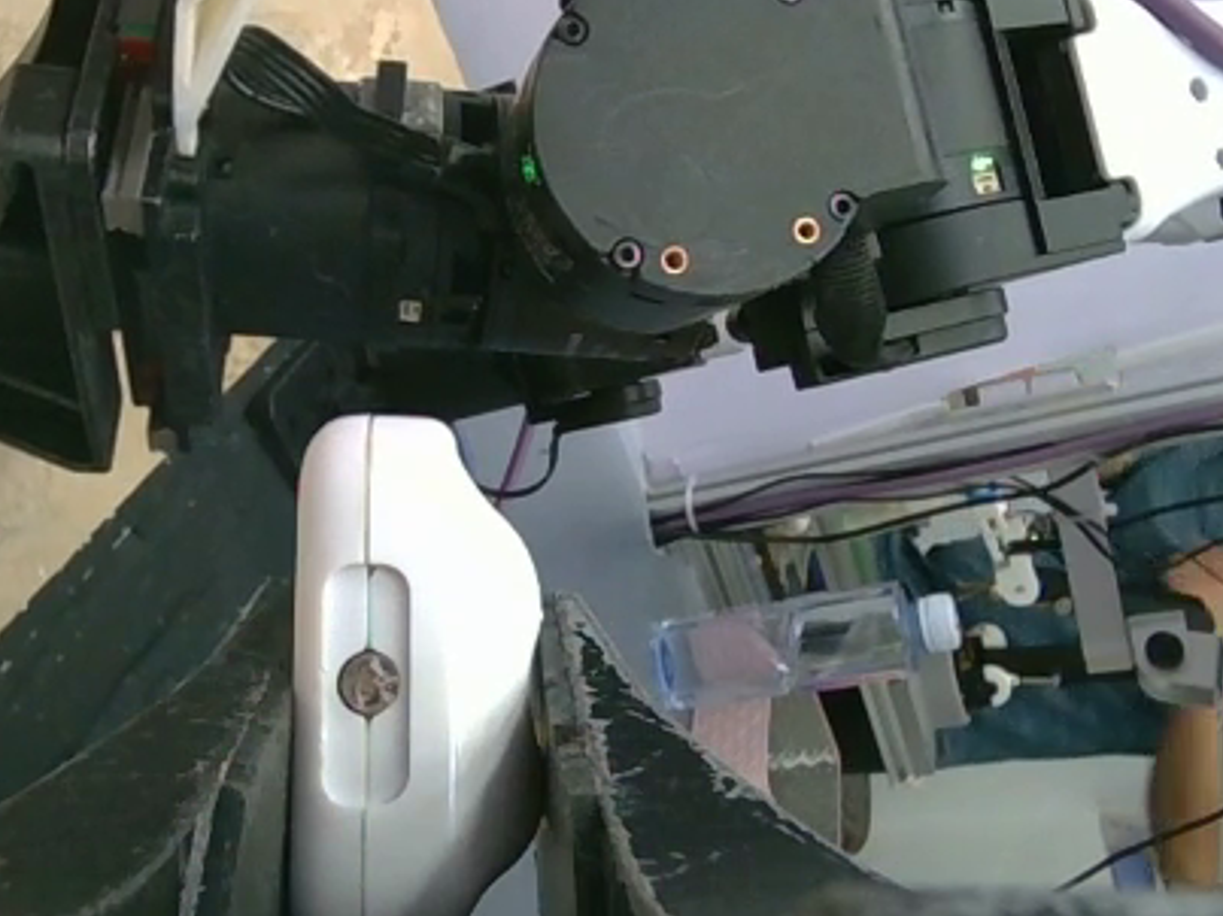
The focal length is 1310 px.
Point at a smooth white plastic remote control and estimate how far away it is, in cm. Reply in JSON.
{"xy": [411, 580], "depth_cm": 11.7}
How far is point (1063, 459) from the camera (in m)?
0.80
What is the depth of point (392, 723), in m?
0.11
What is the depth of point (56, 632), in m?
0.37
